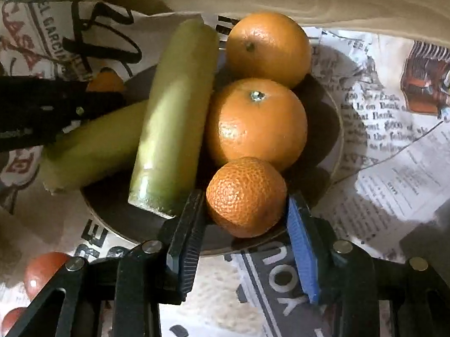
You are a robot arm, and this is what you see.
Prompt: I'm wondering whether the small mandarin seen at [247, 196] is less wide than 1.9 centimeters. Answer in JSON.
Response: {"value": false}

